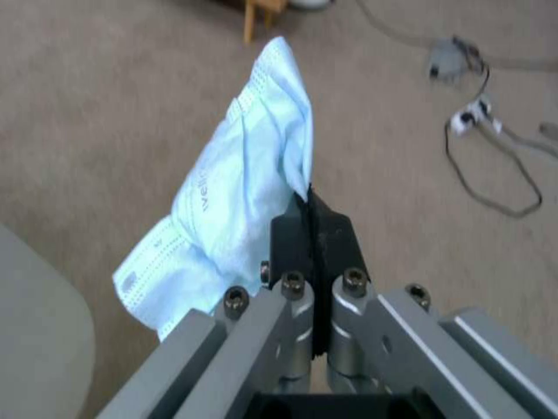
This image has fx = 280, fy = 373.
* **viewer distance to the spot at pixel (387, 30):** 145 cm
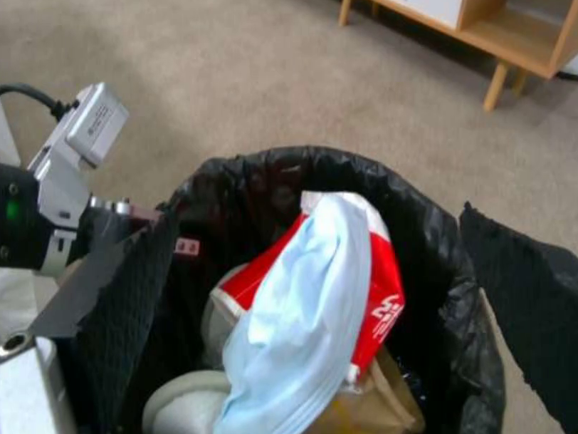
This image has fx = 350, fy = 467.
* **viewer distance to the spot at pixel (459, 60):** 139 cm
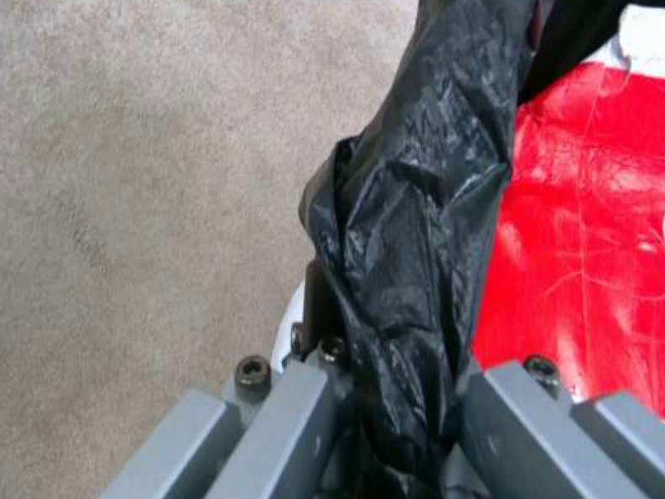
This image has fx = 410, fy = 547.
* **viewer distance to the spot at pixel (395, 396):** 8 cm
